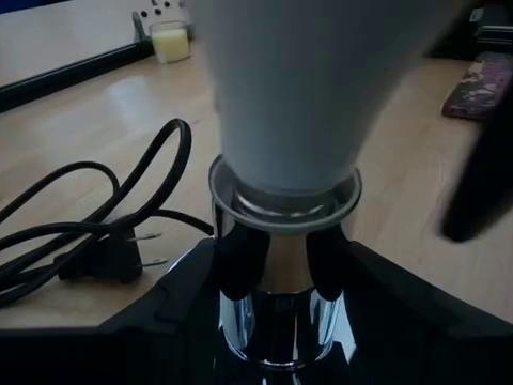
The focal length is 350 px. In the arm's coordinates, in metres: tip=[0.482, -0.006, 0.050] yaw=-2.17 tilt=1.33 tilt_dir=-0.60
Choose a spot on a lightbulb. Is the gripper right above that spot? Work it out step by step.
Lightbulb: pixel (284, 96)
Spot straight below the gripper: (276, 350)
Offset right in the picture ~ -0.003 m
Offset up in the picture ~ -0.017 m (measured parallel to the ground, though from here the point appears above the landing spot)
Picture right, in the arm's axes = (cos(yaw), sin(yaw)) = (cos(-2.17), sin(-2.17)) = (-0.564, -0.826)
Picture up, in the arm's axes = (-sin(yaw), cos(yaw)) = (0.826, -0.564)
Move = offset right * picture right + offset up * picture up = -0.003 * (-0.564, -0.826) + (-0.017) * (0.826, -0.564) = (-0.012, 0.012) m
Target = tip + move = (0.482, -0.006) + (-0.012, 0.012) = (0.470, 0.006) m
Length of the move = sqrt((-0.012)**2 + 0.012**2) = 0.017 m
Lined up (within 0.02 m)? 0.017 < 0.02, so yes
